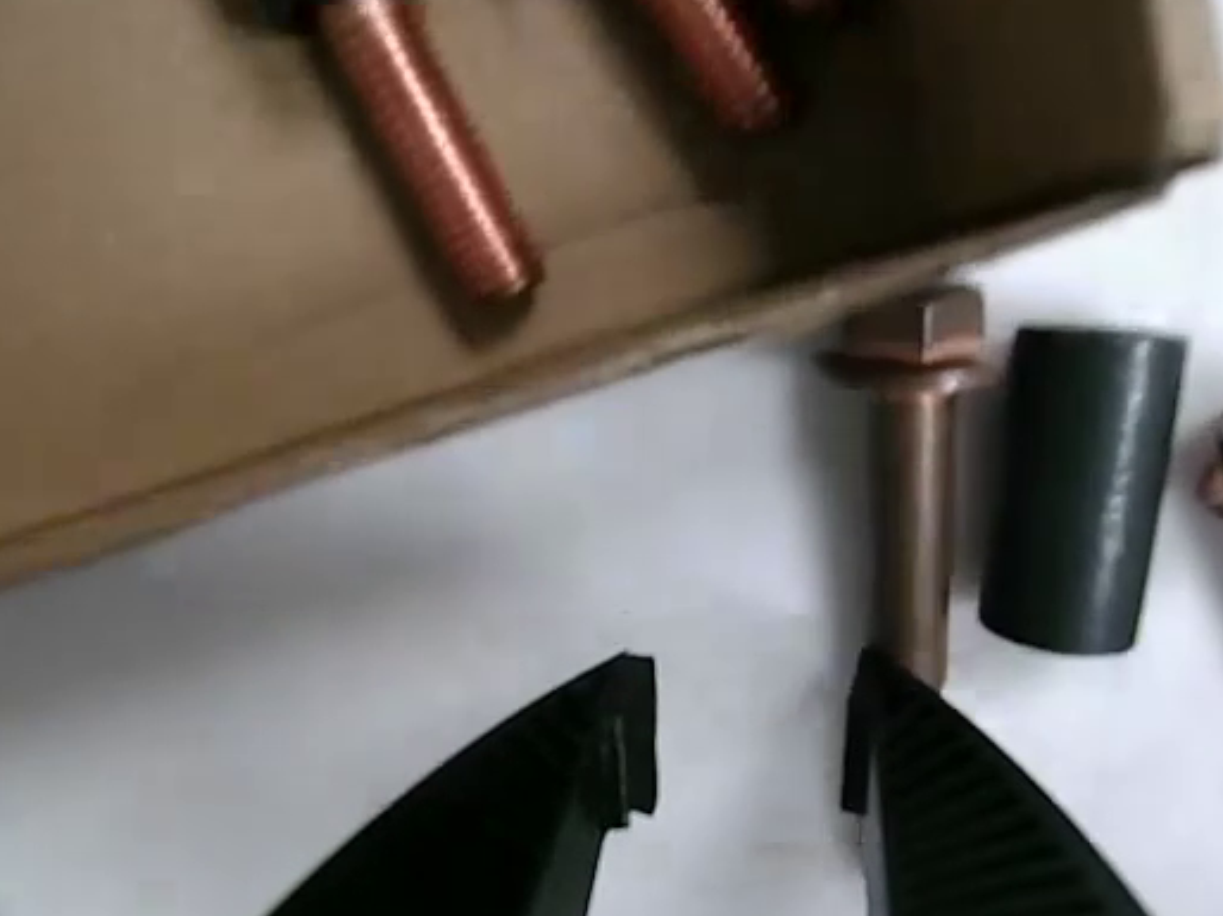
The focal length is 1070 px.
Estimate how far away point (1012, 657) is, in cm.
13.4
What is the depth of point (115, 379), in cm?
12.3
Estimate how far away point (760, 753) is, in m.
0.136
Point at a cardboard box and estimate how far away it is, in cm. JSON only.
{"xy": [308, 372], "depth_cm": 12.3}
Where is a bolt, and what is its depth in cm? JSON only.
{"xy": [910, 503], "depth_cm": 12.1}
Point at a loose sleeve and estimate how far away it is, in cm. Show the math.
Position in the image: (1088, 522)
Edges: (1055, 653), (1101, 328)
Apparent span = √((1101 - 1055)² + (653 - 328)²) = 328 px
True span ≈ 3.5 cm
Depth = focal length · true span / apparent span = 1070 · 3.5 / 328 = 11.4 cm
